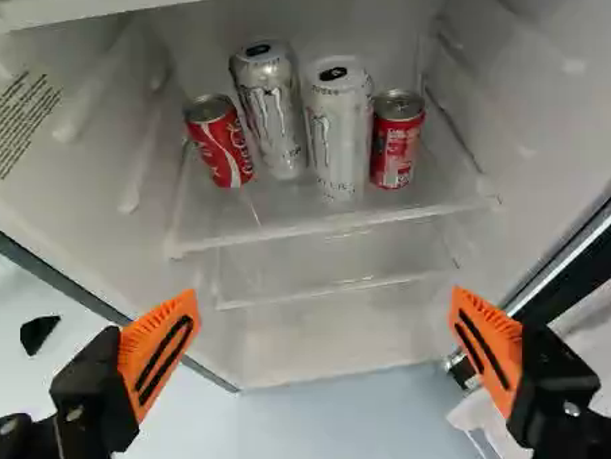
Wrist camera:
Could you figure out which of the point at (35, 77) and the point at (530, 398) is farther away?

point at (35, 77)

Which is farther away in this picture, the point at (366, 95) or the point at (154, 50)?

point at (154, 50)

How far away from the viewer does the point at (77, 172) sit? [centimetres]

26.3

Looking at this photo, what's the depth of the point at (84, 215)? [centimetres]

26.4

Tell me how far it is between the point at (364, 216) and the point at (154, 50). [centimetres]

34.3

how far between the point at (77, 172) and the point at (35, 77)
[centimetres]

6.9

